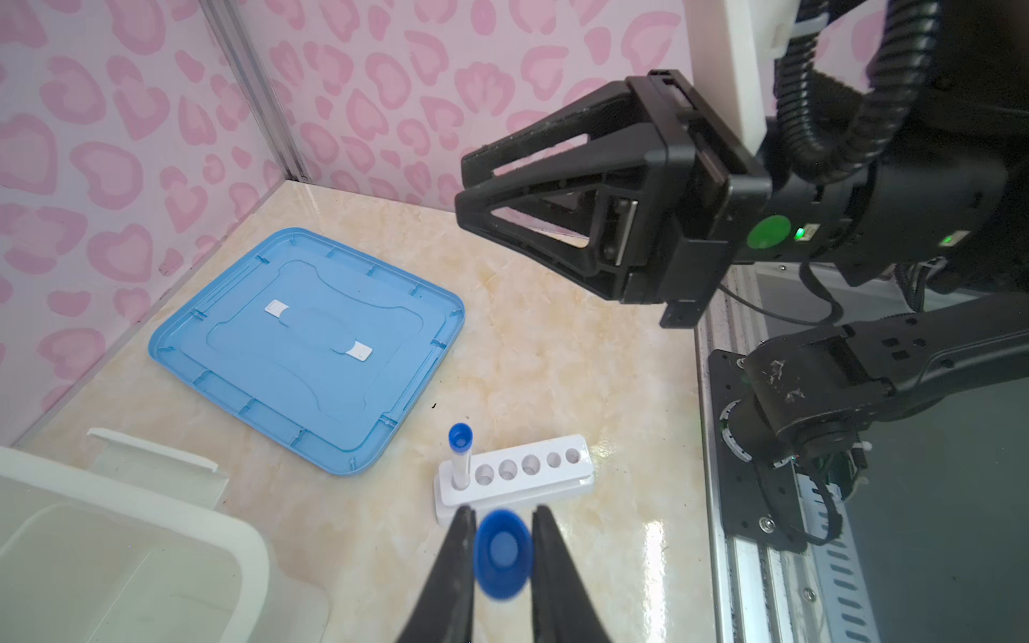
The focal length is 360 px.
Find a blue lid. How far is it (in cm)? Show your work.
Pixel: (312, 340)
Edges: (248, 424), (357, 251)
Span in the image = √((357 − 248)² + (424 − 251)²) = 204 px
Actual span ≈ 25.3 cm
Distance from the camera = focal length × actual span / span in the image = 360 × 25.3 / 204 = 44.6 cm
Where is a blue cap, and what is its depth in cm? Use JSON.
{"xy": [501, 556], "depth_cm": 7.4}
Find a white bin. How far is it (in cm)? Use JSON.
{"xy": [123, 563], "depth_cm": 30.7}
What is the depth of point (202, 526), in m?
0.187
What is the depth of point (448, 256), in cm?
54.9
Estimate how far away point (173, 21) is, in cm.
46.7
